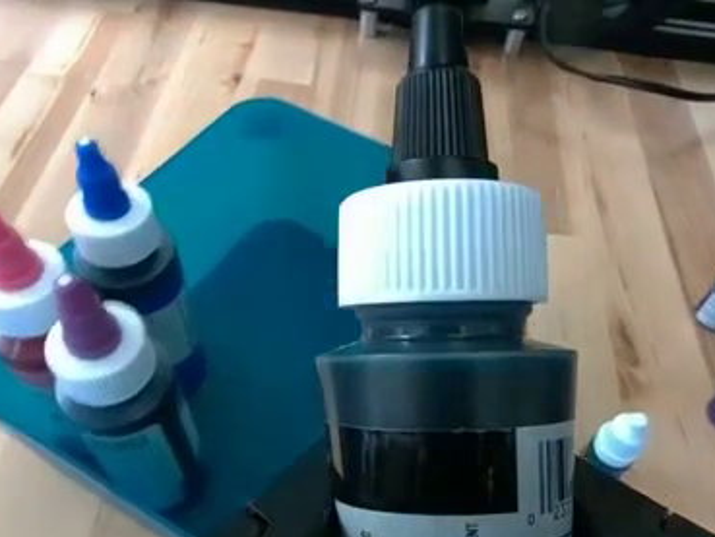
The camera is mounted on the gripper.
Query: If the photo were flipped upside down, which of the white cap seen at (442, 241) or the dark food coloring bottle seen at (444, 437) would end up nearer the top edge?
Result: The dark food coloring bottle.
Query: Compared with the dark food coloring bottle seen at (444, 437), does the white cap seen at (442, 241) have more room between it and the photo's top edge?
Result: No.
